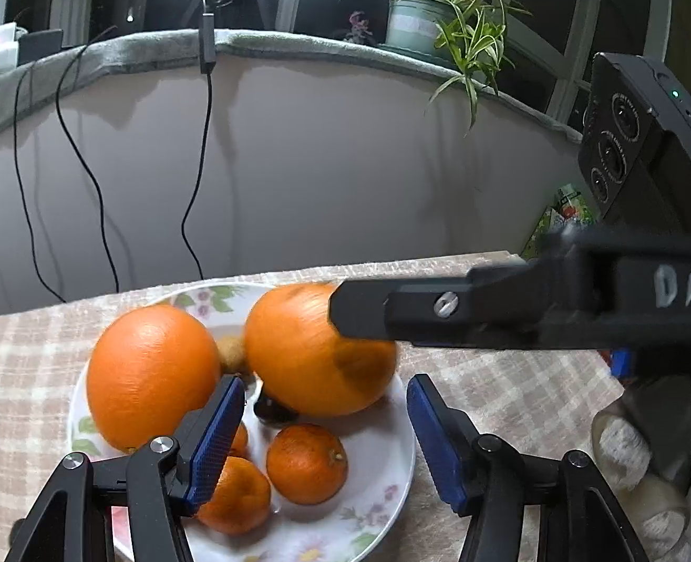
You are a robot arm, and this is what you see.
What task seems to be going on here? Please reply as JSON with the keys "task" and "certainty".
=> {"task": "handling or picking up orange fruit at a plate with robotic grippers", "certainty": "likely, but the exact goal is not clear from one photo"}
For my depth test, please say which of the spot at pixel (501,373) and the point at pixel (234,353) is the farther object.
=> That's the spot at pixel (501,373).
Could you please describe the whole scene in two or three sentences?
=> A plate holding orange fruits of different sizes, along with a couple of smaller brown and dark items, sits on a checked cloth, with black gripper parts reaching in from the bottom and right. Behind it is a plain grey wall with black cables hanging down, topped by a ledge covered in grey fabric. A potted plant with long green leaves stands on the ledge in front of dark windows.
